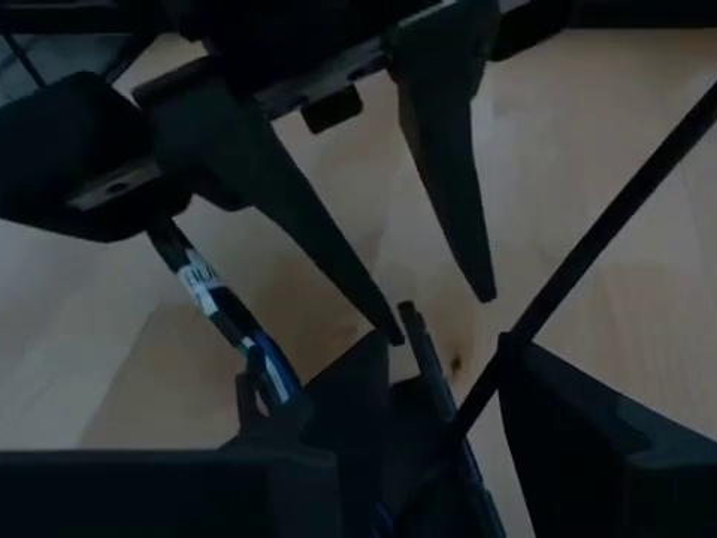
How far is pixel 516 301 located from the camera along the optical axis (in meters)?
0.176

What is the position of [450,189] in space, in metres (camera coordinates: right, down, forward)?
(0.025, -0.022, 0.129)

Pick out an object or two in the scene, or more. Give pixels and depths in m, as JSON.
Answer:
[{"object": "narrow black strip", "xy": [430, 368], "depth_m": 0.154}]

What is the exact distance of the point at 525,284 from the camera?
0.181 m

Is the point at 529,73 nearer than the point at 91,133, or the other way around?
the point at 91,133

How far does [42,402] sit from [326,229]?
0.134 meters

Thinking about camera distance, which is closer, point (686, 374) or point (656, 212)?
point (686, 374)

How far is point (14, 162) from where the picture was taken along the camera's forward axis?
0.119 metres

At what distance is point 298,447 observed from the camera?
0.059 m

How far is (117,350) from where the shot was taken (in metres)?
0.193

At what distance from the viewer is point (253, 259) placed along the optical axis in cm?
21.2

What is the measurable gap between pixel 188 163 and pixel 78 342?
114 mm

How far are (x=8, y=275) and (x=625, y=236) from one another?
0.271 meters

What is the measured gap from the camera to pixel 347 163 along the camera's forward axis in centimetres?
24.2

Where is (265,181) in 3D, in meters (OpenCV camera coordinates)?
(-0.023, -0.022, 0.124)

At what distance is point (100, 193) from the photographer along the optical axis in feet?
0.439

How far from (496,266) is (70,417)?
0.545 ft

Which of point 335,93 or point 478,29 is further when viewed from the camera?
point 335,93
